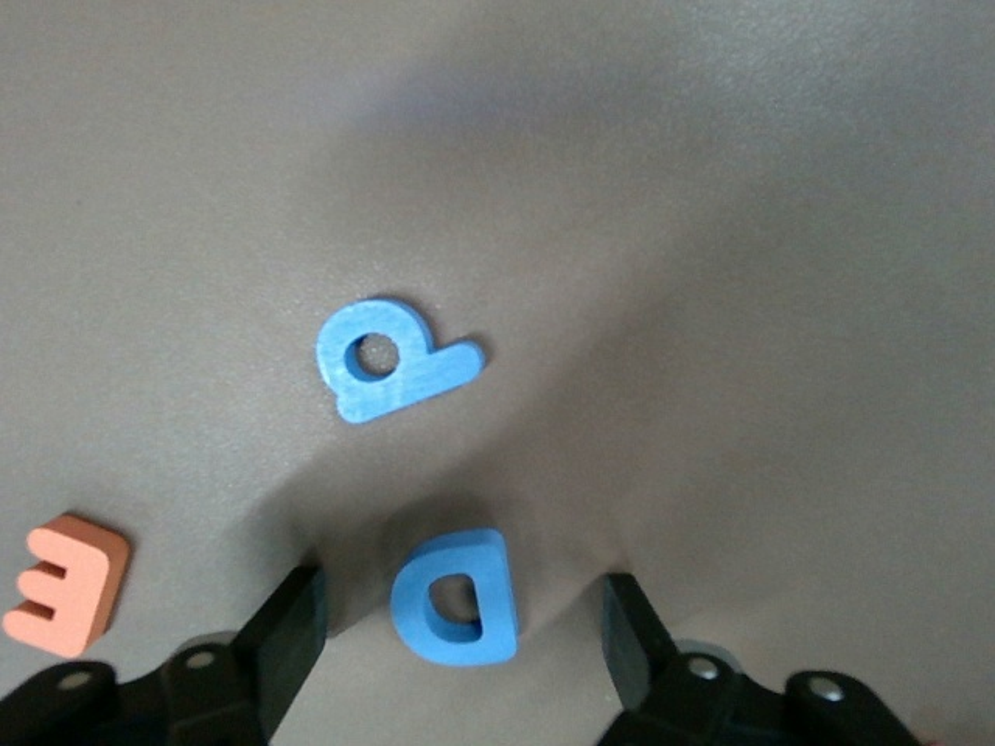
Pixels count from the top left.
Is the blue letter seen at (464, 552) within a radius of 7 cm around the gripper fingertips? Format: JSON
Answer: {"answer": true}
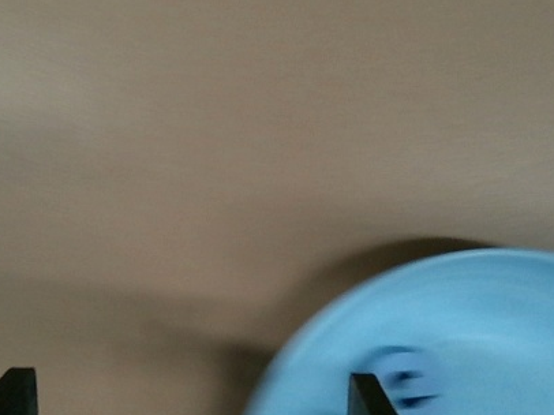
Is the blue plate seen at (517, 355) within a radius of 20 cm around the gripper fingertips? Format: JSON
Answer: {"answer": true}
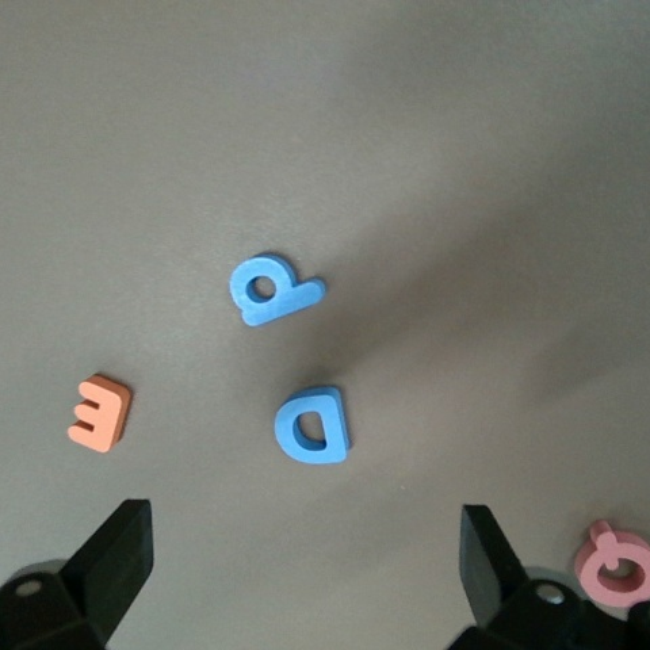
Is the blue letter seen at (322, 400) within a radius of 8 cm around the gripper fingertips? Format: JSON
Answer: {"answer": true}
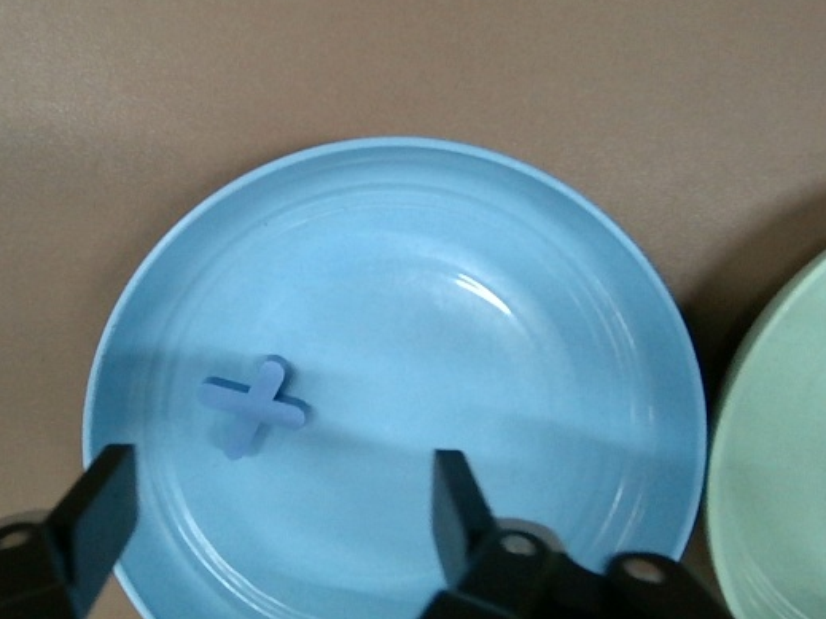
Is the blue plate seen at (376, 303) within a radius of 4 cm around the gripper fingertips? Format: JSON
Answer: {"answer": false}
